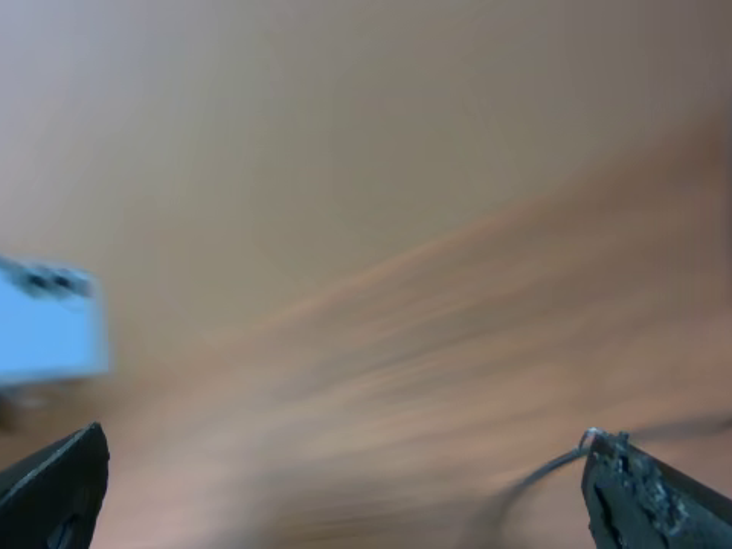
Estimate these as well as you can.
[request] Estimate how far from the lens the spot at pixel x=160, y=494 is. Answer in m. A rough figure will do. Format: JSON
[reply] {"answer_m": 0.56}
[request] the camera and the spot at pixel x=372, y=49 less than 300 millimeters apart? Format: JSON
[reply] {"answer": false}
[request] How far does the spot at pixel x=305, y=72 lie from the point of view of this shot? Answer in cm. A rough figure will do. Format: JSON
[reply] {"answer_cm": 57}
